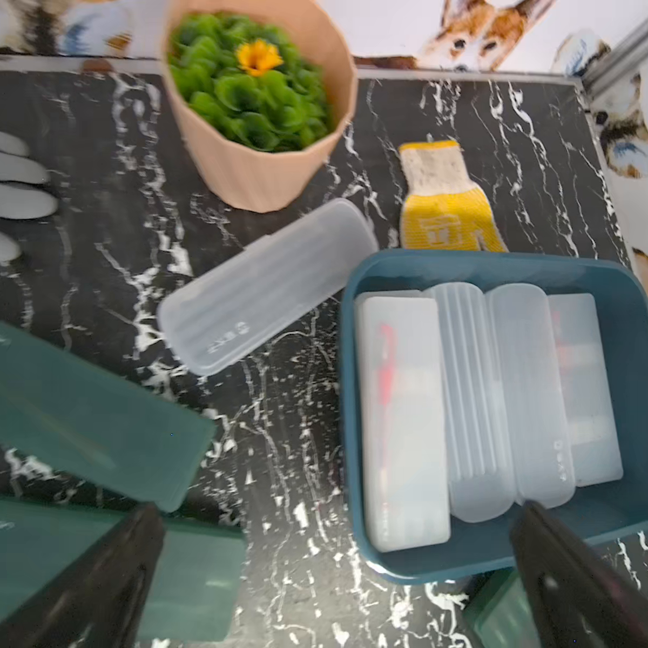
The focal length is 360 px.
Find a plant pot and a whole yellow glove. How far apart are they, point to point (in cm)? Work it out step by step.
Plant pot: at (257, 181), depth ≈ 28.0 cm
Whole yellow glove: at (447, 214), depth ≈ 41.5 cm
Difference across the image ≈ 18.8 cm
Depth difference = 41.5 - 28.0 = 13.5 cm
Straight-line distance = sqrt(difference across the image^2 + depth difference^2) = sqrt(18.8^2 + 13.5^2) = 23.1 cm
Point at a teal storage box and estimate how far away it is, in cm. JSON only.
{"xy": [613, 509], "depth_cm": 37.6}
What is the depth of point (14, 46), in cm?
33.8
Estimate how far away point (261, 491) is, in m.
0.320
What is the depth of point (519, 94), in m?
0.495
